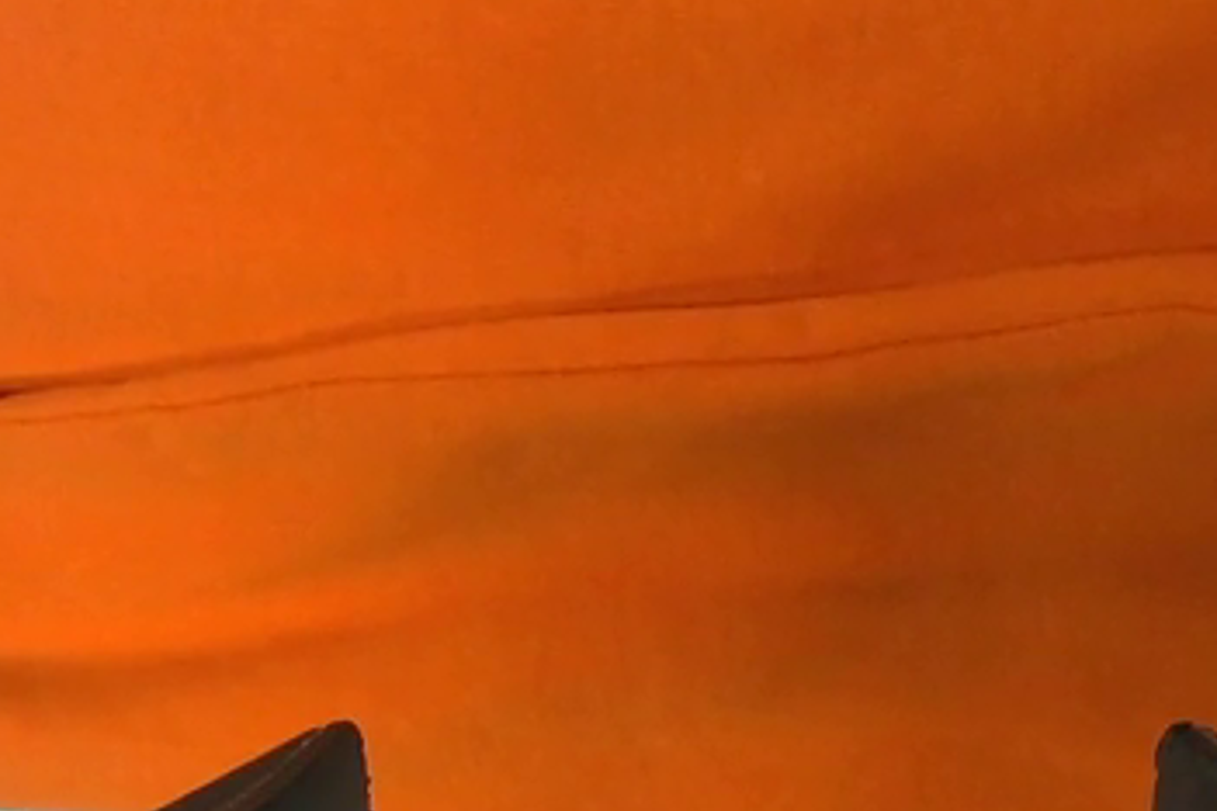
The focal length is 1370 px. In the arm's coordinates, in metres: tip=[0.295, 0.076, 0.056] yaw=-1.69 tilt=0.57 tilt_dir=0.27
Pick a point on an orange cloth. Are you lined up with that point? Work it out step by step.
Orange cloth: at (761, 296)
Spot straight below the gripper: (837, 612)
Offset right in the image ≈ -0.010 m
Offset up in the image ≈ 0.044 m
Image right, in the arm's axes = (cos(yaw), sin(yaw)) = (cos(-1.69), sin(-1.69)) = (-0.119, -0.993)
Image up, in the arm's axes = (-sin(yaw), cos(yaw)) = (0.993, -0.119)
Move = offset right × image right + offset up × image up = -0.010 × (-0.119, -0.993) + 0.044 × (0.993, -0.119) = (0.045, 0.005) m
Target = tip + move = (0.295, 0.076) + (0.045, 0.005) = (0.340, 0.081) m
Distance to move = √(0.045² + 0.005²) = 0.045 m
Lined up (within 0.02 m)? 0.045 ≥ 0.02, so no
